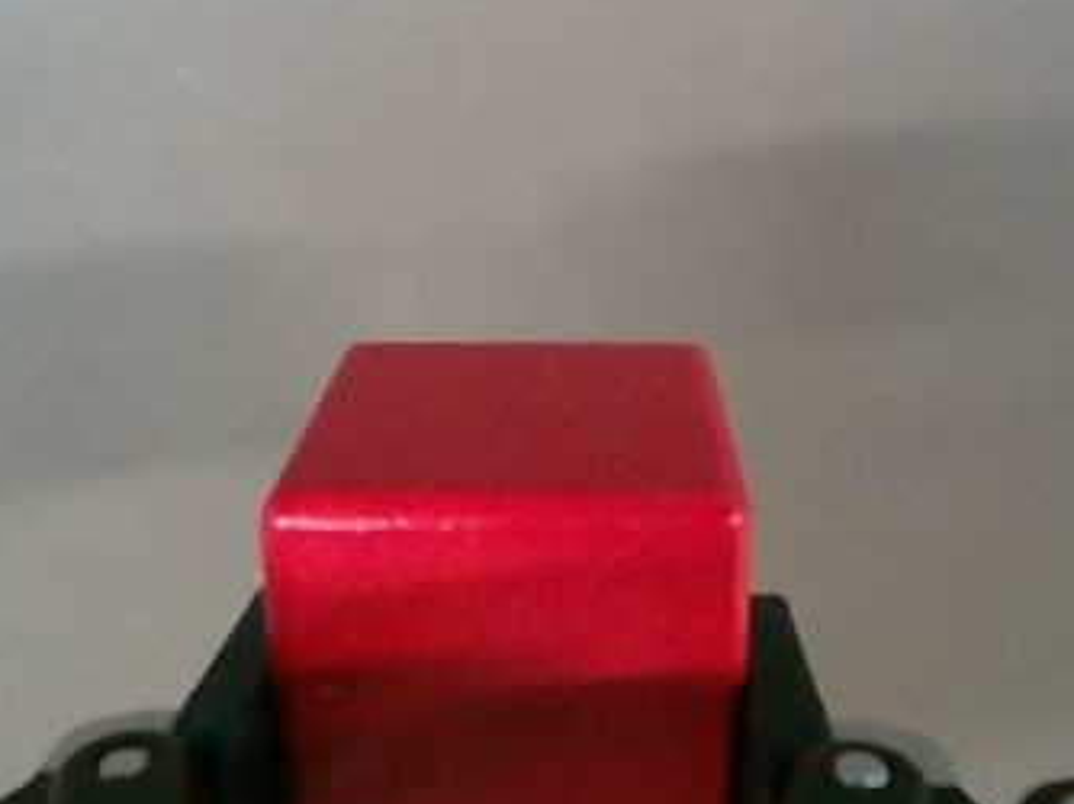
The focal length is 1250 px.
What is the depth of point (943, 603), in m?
0.357
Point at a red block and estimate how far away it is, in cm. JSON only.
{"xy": [506, 525], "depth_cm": 12.9}
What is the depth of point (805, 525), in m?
0.347
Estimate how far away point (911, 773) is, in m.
0.116
